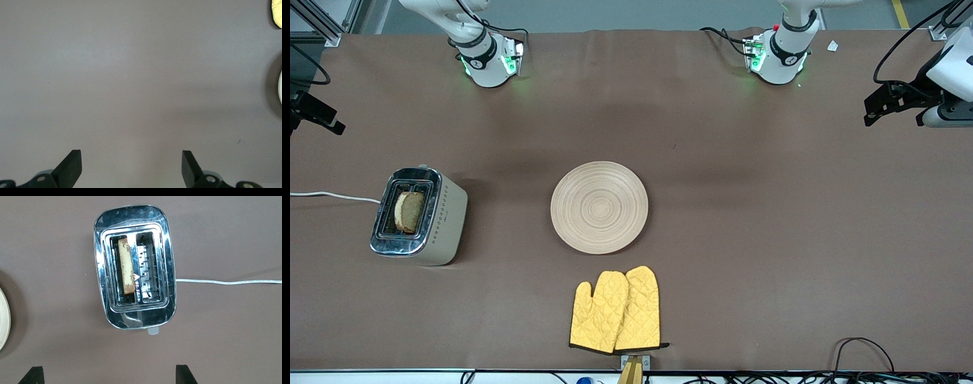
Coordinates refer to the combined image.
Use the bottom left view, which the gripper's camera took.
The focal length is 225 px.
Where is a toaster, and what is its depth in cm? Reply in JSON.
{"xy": [163, 270], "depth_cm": 45.4}
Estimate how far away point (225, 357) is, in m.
0.65
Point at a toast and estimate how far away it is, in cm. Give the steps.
Position in the image: (126, 263)
Edges: (123, 238), (130, 293)
Apparent size = √((130 - 123)² + (293 - 238)²) = 55 px
True size ≈ 11.2 cm
Depth = focal length × true size / apparent size = 225 × 11.2 / 55 = 45.8 cm
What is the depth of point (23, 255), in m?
0.64
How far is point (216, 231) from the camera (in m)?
0.61
